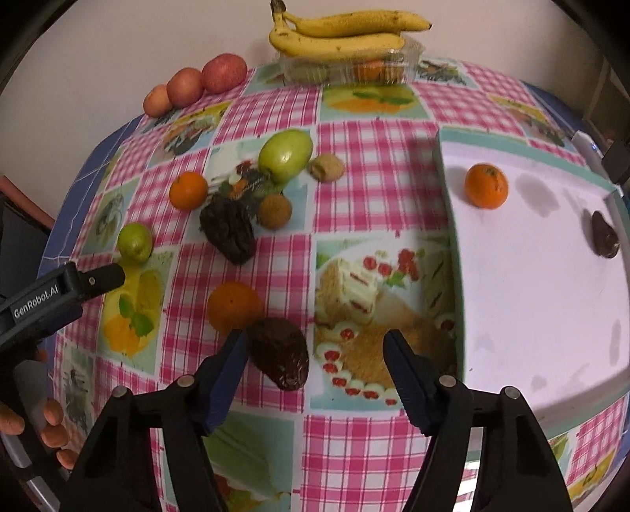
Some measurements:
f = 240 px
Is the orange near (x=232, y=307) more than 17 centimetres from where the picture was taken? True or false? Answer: False
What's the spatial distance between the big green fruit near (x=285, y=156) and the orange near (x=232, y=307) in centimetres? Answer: 11.4 centimetres
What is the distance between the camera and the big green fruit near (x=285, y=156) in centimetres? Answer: 16.5 centimetres
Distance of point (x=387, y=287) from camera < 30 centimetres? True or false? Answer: True
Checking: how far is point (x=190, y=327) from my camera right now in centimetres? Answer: 16.4 centimetres
